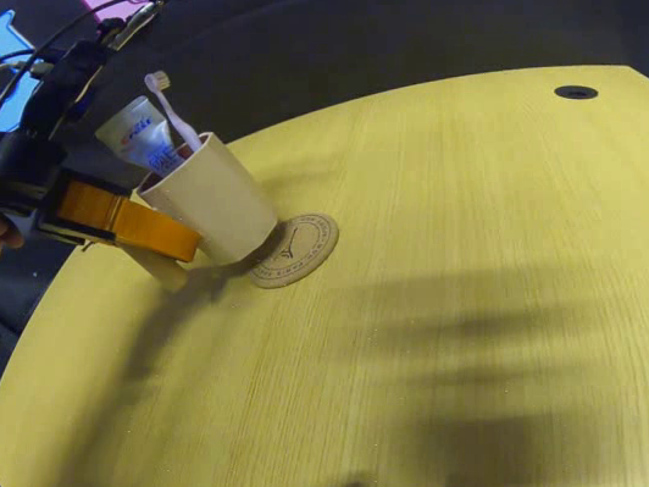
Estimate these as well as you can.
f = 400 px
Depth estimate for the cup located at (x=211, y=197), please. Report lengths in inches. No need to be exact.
12
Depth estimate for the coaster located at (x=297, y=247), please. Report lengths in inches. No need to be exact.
13
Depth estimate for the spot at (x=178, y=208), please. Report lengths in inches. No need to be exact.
11
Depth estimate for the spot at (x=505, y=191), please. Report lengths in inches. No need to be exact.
11
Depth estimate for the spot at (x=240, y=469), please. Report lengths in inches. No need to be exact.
8
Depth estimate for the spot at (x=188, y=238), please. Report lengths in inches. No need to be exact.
11
